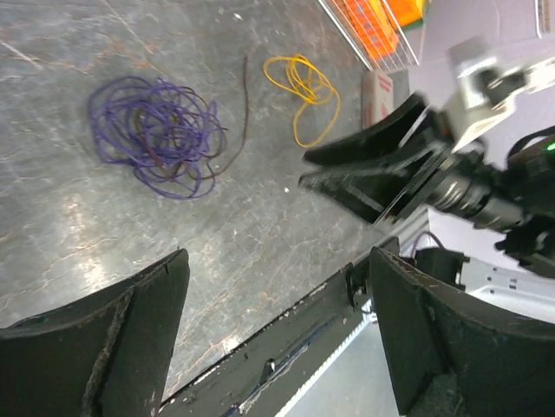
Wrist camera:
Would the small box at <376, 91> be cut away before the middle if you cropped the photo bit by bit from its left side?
No.
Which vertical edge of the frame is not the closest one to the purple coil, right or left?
Right.
